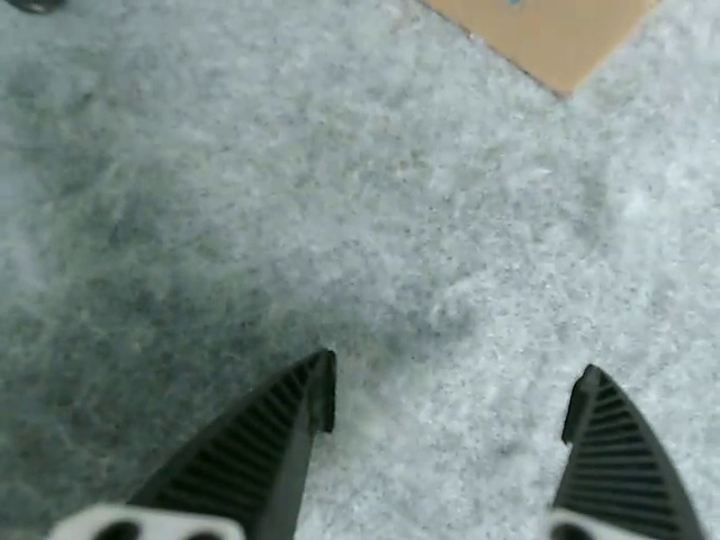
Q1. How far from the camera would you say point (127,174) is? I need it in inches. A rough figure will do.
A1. 6 in

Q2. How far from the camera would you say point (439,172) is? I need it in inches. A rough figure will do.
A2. 7 in

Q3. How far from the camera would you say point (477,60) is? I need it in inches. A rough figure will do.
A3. 7 in

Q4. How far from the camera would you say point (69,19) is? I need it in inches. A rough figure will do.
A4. 6 in

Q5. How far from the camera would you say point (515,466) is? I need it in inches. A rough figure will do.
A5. 6 in

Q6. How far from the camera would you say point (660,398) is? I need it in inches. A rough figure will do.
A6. 6 in

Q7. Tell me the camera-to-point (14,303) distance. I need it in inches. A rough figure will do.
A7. 5 in

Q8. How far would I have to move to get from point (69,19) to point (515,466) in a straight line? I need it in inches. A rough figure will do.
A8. 8 in

